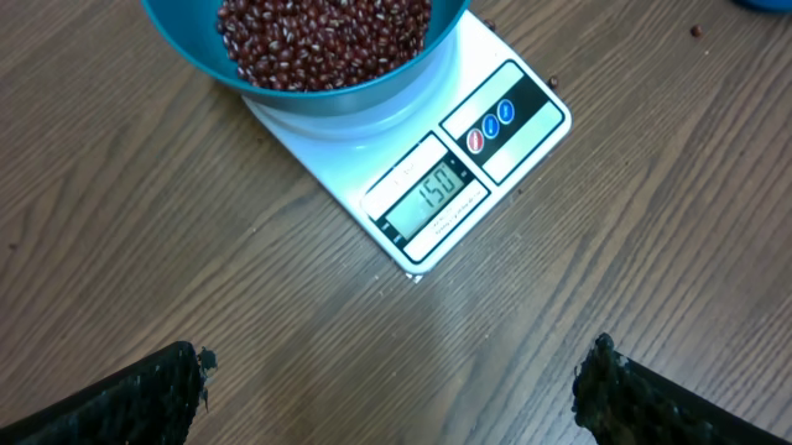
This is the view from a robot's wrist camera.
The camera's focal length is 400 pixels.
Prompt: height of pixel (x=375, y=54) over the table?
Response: 5.4 centimetres

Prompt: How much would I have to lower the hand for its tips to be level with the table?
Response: 16.7 centimetres

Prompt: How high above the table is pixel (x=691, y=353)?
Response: 0.0 centimetres

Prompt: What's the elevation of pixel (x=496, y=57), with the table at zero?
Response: 2.2 centimetres

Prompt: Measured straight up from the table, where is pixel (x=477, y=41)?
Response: 2.2 centimetres

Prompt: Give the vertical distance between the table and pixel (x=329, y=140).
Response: 2.4 centimetres

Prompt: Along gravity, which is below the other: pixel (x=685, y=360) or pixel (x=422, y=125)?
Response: pixel (x=685, y=360)

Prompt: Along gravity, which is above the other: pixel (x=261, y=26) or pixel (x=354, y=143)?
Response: pixel (x=261, y=26)

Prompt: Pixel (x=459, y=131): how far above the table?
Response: 2.0 centimetres

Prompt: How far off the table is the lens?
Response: 26.6 centimetres

